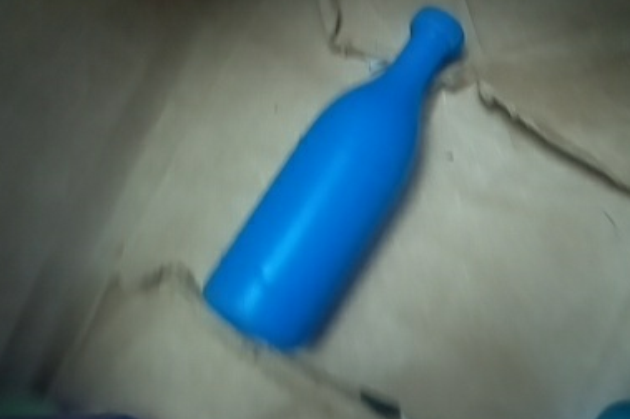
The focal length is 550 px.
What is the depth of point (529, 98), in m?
0.173
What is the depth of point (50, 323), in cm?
17.3
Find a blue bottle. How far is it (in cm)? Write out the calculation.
Position in the image: (281, 276)
Opposite edges: (245, 333), (455, 19)
Apparent size = sqrt((455 - 245)^2 + (333 - 19)^2) = 378 px
Physical size ≈ 11.1 cm
Depth = focal length * physical size / apparent size = 550 * 11.1 / 378 = 16.2 cm
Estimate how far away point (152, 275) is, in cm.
17.7
